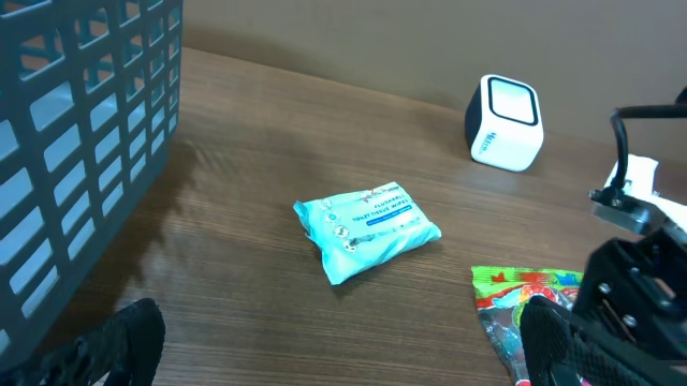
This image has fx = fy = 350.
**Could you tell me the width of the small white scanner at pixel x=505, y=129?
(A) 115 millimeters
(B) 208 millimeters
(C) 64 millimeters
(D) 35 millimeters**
(A)

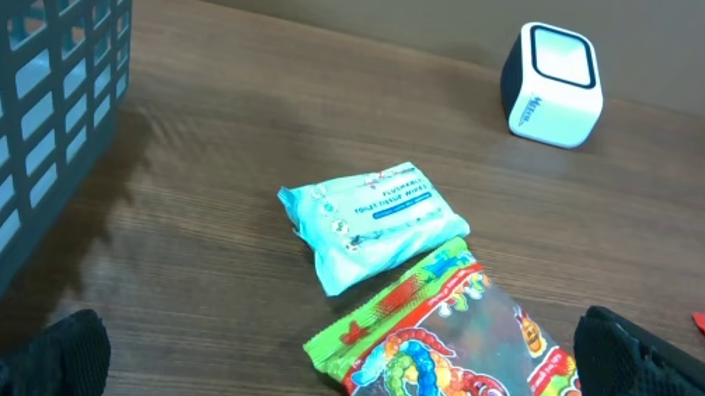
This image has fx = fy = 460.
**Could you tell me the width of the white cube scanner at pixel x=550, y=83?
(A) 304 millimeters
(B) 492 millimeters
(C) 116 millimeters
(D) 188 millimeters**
(C)

